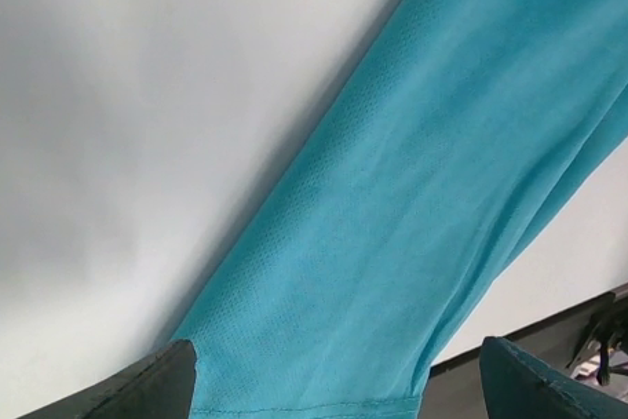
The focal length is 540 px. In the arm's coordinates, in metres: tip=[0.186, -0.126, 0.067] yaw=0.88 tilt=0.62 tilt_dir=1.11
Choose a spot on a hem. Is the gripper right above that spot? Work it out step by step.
Hem: at (310, 412)
Where the gripper would land: (241, 245)
Offset right in the image ≈ 0.018 m
Offset up in the image ≈ -0.106 m
Image right, in the arm's axes = (cos(yaw), sin(yaw)) = (cos(0.88), sin(0.88)) = (0.637, 0.771)
Image up, in the arm's axes = (-sin(yaw), cos(yaw)) = (-0.771, 0.637)
Move = offset right × image right + offset up × image up = 0.018 × (0.637, 0.771) + (-0.106) × (-0.771, 0.637) = (0.093, -0.054) m
Goal = tip + move = (0.186, -0.126) + (0.093, -0.054) = (0.279, -0.180) m
Length of the move = √(0.093² + (-0.054)²) = 0.108 m
Lined up (within 0.02 m)? 0.108 ≥ 0.02, so no
